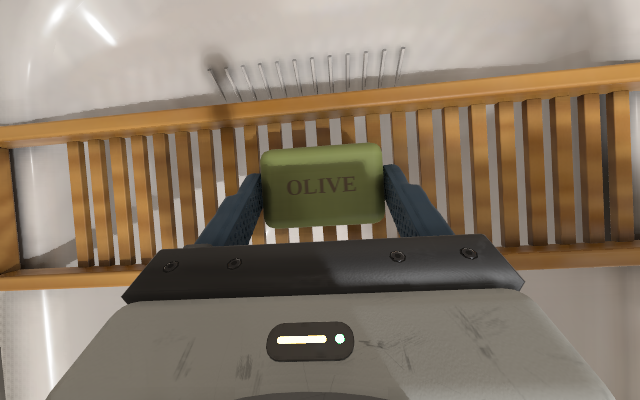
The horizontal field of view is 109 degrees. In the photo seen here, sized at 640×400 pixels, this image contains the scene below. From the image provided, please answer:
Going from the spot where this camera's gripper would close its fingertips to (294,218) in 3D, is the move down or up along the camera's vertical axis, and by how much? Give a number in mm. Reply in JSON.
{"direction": "down", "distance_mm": 25}

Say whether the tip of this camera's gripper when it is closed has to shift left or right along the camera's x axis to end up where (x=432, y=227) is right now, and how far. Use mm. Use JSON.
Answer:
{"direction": "right", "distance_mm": 46}

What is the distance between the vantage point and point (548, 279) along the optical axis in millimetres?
263

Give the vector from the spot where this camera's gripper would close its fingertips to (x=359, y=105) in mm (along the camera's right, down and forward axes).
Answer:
(30, -62, 20)

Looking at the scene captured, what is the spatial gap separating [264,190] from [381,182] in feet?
0.249

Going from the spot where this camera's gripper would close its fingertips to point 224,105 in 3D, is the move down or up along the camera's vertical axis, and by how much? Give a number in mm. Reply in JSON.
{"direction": "up", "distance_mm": 65}

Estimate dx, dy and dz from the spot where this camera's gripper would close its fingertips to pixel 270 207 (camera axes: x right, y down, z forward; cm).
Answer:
(-3.4, 1.8, -1.3)

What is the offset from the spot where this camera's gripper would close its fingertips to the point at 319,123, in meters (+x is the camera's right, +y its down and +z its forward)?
(-0.002, -0.054, 0.040)

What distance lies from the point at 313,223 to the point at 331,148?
0.050 m

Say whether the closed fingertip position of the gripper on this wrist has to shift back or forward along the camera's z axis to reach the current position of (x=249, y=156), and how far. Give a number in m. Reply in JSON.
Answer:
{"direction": "forward", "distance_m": 0.046}

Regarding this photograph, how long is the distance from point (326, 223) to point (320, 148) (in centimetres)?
4.9

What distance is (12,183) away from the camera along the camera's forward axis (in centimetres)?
23.6

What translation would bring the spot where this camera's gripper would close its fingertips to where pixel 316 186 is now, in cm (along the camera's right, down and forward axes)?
(-0.4, 0.4, -1.5)

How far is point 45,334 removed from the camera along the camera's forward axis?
24.2cm

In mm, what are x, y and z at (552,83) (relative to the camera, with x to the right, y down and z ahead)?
(173, -86, 172)

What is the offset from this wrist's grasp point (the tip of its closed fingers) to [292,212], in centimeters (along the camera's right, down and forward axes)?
(-1.9, 2.1, -1.4)

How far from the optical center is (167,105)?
34.0 centimetres

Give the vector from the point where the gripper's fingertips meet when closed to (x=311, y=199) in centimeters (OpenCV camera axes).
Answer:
(-0.7, 1.3, -1.5)

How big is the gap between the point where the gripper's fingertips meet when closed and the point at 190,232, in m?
0.139

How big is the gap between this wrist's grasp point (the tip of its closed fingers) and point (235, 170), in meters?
0.092
